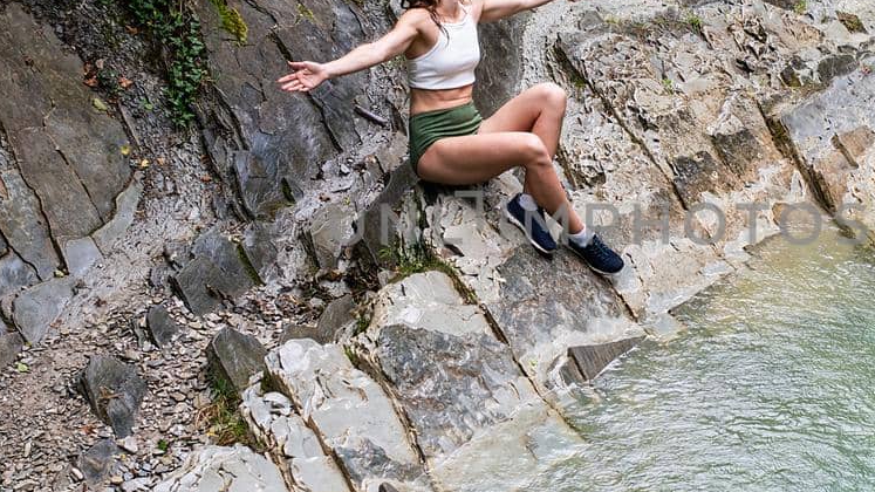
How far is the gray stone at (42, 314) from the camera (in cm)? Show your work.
Opposite edges: (73, 278), (26, 339)
Real size ≈ 32.3 cm
Size in pixels = √((73 − 26)² + (339 − 278)²) = 77 px
Focal length ≈ 1140 px
Distance = focal length × real size / size in pixels = 1140 × 32.3 / 77 = 478.2 cm
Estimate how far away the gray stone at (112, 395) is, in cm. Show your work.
Opposite edges: (137, 366), (114, 433)
Real size ≈ 28.0 cm
Size in pixels = √((137 − 114)² + (433 − 366)²) = 71 px
Distance = focal length × real size / size in pixels = 1140 × 28.0 / 71 = 449.6 cm
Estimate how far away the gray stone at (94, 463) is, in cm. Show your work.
Opposite edges: (82, 477), (120, 450)
Real size ≈ 17.7 cm
Size in pixels = √((120 − 82)² + (477 − 450)²) = 47 px
Distance = focal length × real size / size in pixels = 1140 × 17.7 / 47 = 429.3 cm
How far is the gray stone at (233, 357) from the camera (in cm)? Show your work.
Opposite edges: (237, 330), (237, 396)
Real size ≈ 26.1 cm
Size in pixels = 396 − 330 = 66 px
Distance = focal length × real size / size in pixels = 1140 × 26.1 / 66 = 450.8 cm
